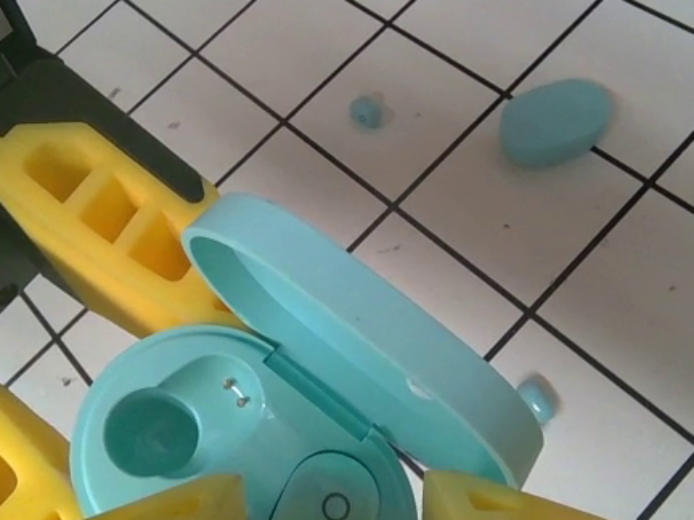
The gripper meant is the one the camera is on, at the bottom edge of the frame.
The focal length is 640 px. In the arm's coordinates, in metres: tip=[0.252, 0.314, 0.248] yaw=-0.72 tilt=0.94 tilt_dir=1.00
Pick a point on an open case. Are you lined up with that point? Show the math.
Open case: at (362, 331)
Going straight down, the gripper lands at: (342, 509)
Offset right in the picture ≈ 0.008 m
Offset up in the picture ≈ 0.019 m
Picture right, in the arm's axes = (cos(yaw), sin(yaw)) = (cos(-0.72), sin(-0.72)) = (0.752, -0.659)
Picture up, in the arm's axes = (-sin(yaw), cos(yaw)) = (0.659, 0.752)
Move = offset right × picture right + offset up × picture up = 0.008 × (0.752, -0.659) + 0.019 × (0.659, 0.752) = (0.019, 0.009) m
Goal = tip + move = (0.252, 0.314) + (0.019, 0.009) = (0.271, 0.323) m
Length of the move = √(0.019² + 0.009²) = 0.021 m
Lined up (within 0.02 m)? 0.021 ≥ 0.02, so no
